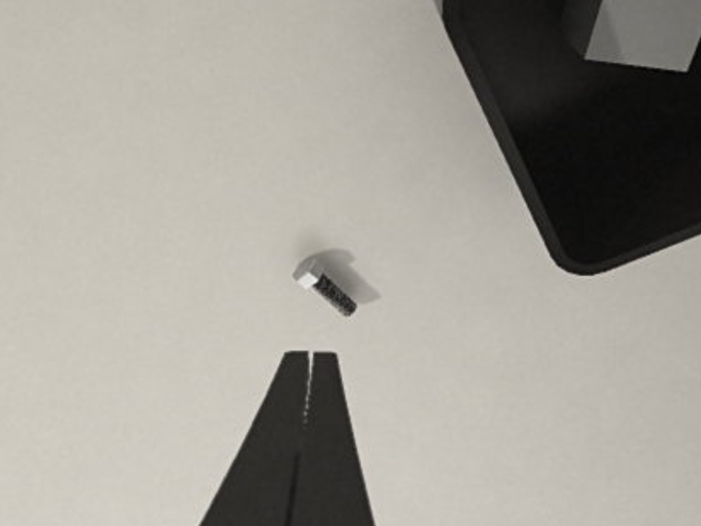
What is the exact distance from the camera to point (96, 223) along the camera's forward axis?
0.933 feet

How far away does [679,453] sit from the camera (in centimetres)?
36.2

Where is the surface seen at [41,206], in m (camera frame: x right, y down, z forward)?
(-0.130, -0.024, 0.280)

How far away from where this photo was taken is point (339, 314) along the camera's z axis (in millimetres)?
311

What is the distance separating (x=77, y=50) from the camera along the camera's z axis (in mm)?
242

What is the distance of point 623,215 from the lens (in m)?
0.227

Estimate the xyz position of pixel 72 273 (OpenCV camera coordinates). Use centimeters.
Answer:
(-12.5, 0.4, 29.9)

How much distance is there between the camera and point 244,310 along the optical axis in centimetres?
31.0

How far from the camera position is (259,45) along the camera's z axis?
240 mm

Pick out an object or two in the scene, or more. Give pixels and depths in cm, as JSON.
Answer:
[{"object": "bin", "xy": [649, 126], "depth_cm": 25.2}, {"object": "block", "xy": [640, 0], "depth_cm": 19.4}, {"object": "bolt", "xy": [324, 285], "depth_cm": 29.0}]

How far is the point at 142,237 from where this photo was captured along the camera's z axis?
28.8 cm
